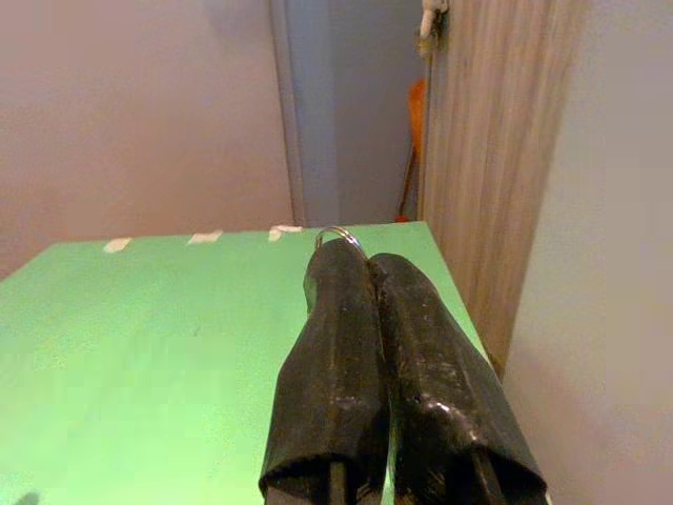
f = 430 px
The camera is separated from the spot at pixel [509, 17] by 52.2 cm.
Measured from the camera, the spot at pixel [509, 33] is 52.7 cm away.
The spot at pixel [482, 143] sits 64.3 cm from the camera.
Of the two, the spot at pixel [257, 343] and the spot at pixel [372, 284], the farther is the spot at pixel [257, 343].
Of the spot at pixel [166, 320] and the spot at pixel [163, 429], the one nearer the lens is the spot at pixel [163, 429].
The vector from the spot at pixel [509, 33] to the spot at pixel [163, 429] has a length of 58.0 cm.
